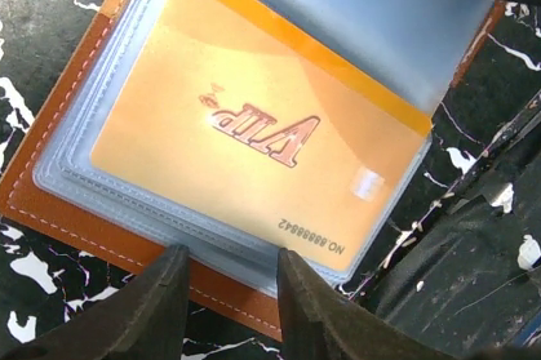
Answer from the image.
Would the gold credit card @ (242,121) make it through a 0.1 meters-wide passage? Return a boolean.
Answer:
true
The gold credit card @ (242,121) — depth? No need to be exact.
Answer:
approx. 0.13 meters
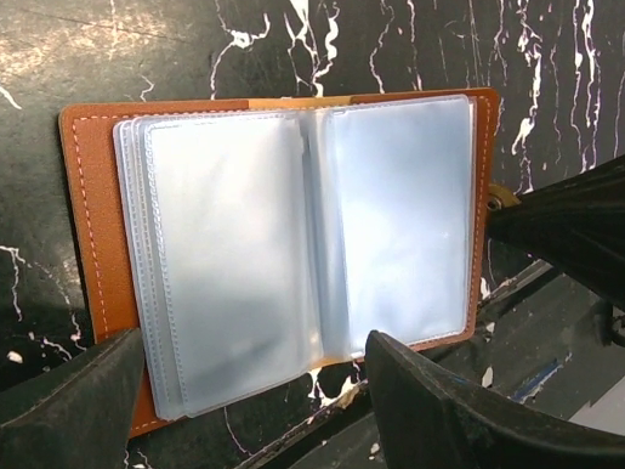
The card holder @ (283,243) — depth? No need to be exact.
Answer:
approx. 0.16 meters
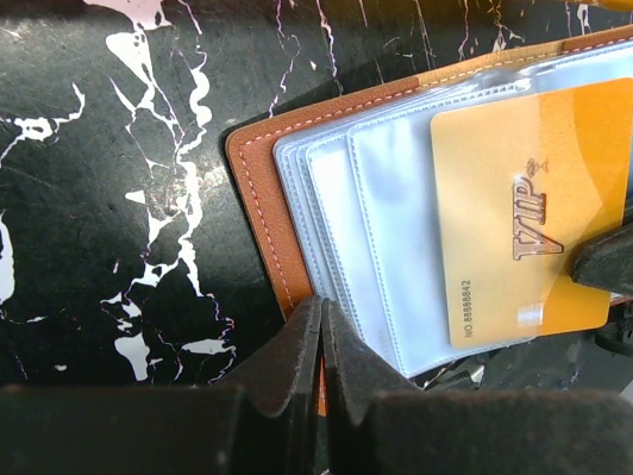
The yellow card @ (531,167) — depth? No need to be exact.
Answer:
approx. 0.13 meters
